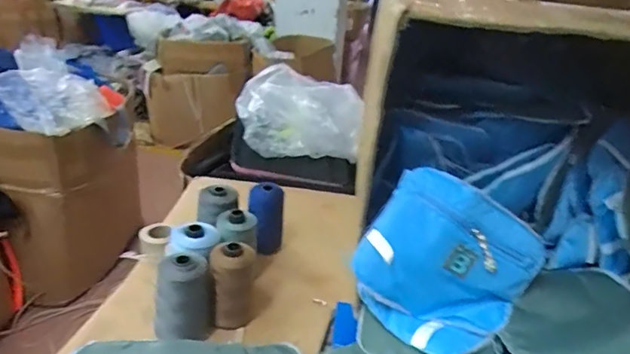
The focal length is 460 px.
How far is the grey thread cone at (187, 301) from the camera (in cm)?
61.3
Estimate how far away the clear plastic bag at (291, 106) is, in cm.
121.6
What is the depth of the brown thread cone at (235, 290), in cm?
63.0
